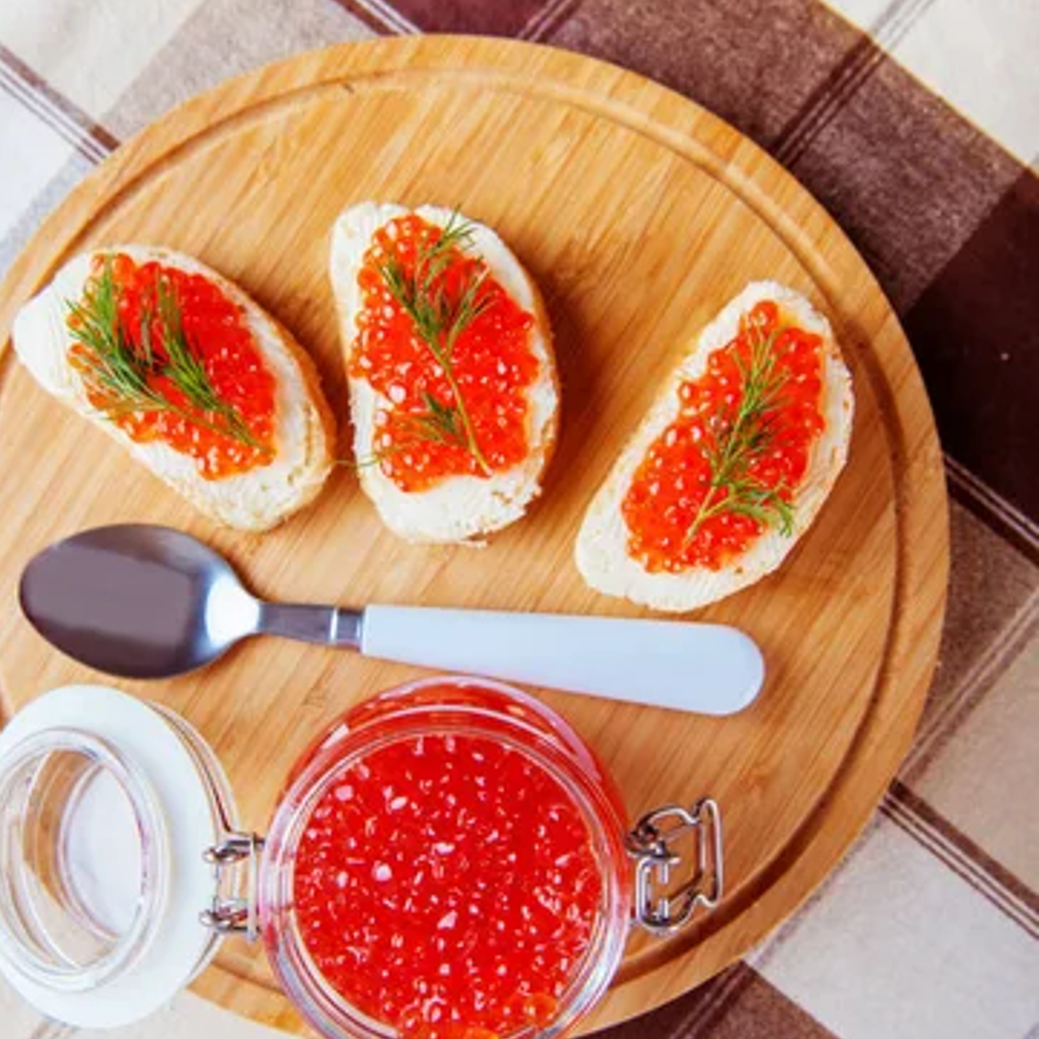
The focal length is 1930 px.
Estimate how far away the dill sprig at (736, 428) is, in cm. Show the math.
Edge pixels: (775, 307), (683, 550)
Physical size across the line of sight ≈ 5.8 cm
Size in the image = √((775 − 683)² + (550 − 307)²) = 260 px
Distance from the camera = focal length × physical size ÷ size in the image = 1930 × 5.8 ÷ 260 = 43.1 cm
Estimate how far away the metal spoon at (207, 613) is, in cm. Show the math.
Edge pixels: (19, 585), (761, 692)
Physical size across the line of sight ≈ 17.4 cm
Size in the image = √((761 − 19)² + (692 − 585)²) = 750 px
Distance from the camera = focal length × physical size ÷ size in the image = 1930 × 17.4 ÷ 750 = 44.8 cm
